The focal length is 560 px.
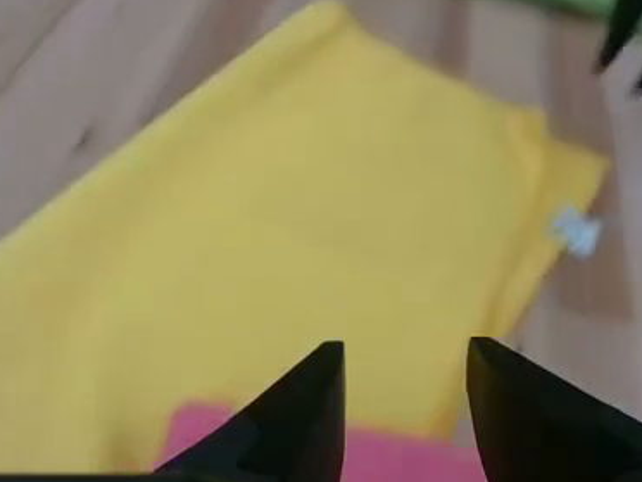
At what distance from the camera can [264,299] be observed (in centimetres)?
24.4

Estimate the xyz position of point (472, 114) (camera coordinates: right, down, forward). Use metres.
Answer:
(0.087, -0.072, 0.320)

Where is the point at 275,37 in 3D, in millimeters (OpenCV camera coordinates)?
(-26, -116, 325)

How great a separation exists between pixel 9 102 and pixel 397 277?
22.3 cm

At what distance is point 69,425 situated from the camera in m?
0.207

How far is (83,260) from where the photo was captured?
9.70 inches

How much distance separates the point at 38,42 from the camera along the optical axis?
0.333 m

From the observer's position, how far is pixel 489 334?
0.240 metres

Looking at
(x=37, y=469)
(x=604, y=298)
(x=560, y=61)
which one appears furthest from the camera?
(x=560, y=61)

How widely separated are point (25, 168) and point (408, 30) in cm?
24.2

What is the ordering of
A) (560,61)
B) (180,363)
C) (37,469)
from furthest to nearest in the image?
(560,61) → (180,363) → (37,469)

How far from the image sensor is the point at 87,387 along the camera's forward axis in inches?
8.51

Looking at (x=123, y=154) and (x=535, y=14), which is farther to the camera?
(x=535, y=14)

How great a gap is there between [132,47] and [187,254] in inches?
6.04

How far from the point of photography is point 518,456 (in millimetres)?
78

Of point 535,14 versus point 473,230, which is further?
point 535,14

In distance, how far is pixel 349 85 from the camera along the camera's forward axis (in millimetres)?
328

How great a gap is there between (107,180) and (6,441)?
0.120 m

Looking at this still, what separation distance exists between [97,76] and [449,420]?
0.260m

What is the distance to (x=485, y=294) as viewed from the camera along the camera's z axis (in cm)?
25.2

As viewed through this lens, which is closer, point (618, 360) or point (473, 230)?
point (618, 360)

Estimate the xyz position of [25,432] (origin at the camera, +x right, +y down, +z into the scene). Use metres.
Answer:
(-0.107, 0.070, 0.205)

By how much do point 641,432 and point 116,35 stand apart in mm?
351
